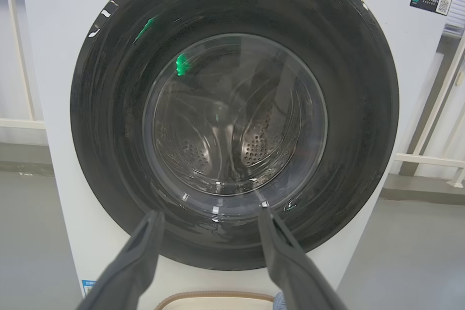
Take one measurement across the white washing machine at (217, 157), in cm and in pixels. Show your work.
Real size ≈ 50.1 cm
Edges: (52, 157), (392, 157)
Apparent size = 392 - 52 = 340 px
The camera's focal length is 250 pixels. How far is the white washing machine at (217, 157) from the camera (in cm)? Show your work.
Depth = focal length * real size / apparent size = 250 * 50.1 / 340 = 36.8 cm
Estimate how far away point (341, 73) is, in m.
0.313
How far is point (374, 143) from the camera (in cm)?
34.4
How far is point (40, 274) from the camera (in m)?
0.634
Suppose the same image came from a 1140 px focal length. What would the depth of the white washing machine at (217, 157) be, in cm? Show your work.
Depth = focal length * real size / apparent size = 1140 * 50.1 / 340 = 168.0 cm
